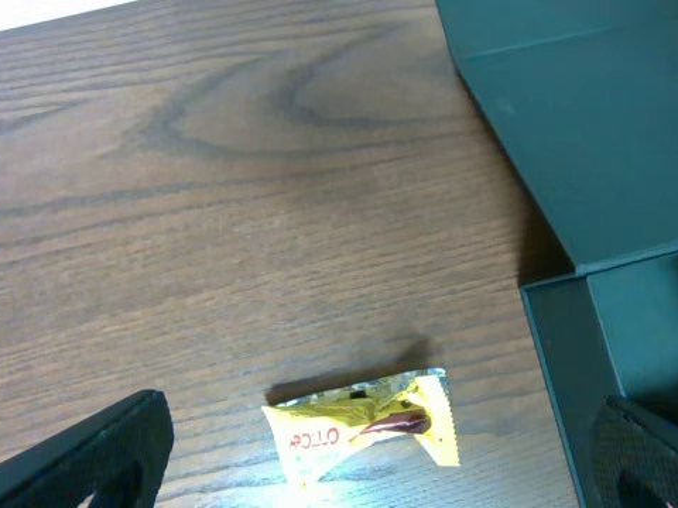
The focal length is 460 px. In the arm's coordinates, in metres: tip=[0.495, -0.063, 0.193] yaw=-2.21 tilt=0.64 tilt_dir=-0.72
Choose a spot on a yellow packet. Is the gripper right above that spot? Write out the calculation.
Yellow packet: at (328, 424)
Where the gripper would land: (355, 362)
Offset right in the image ~ -0.015 m
Offset up in the image ~ -0.031 m
Image right, in the arm's axes = (cos(yaw), sin(yaw)) = (cos(-2.21), sin(-2.21)) = (-0.597, -0.803)
Image up, in the arm's axes = (-sin(yaw), cos(yaw)) = (0.803, -0.597)
Move = offset right * image right + offset up * image up = -0.015 * (-0.597, -0.803) + (-0.031) * (0.803, -0.597) = (-0.016, 0.031) m
Target = tip + move = (0.495, -0.063) + (-0.016, 0.031) = (0.479, -0.032) m
Length of the move = sqrt((-0.016)**2 + 0.031**2) = 0.035 m
Lined up (within 0.02 m)? 0.035 >= 0.02, so no
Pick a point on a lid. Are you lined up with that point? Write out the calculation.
Lid: at (661, 127)
Where the gripper would land: (355, 362)
Offset right in the image ~ 0.178 m
Offset up in the image ~ 0.141 m
Image right, in the arm's axes = (cos(yaw), sin(yaw)) = (cos(-2.21), sin(-2.21)) = (-0.597, -0.803)
Image up, in the arm's axes = (-sin(yaw), cos(yaw)) = (0.803, -0.597)
Move = offset right * image right + offset up * image up = 0.178 * (-0.597, -0.803) + 0.141 * (0.803, -0.597) = (0.007, -0.227) m
Target = tip + move = (0.495, -0.063) + (0.007, -0.227) = (0.502, -0.290) m
Length of the move = sqrt(0.007**2 + (-0.227)**2) = 0.227 m
Lined up (within 0.02 m)? 0.227 >= 0.02, so no
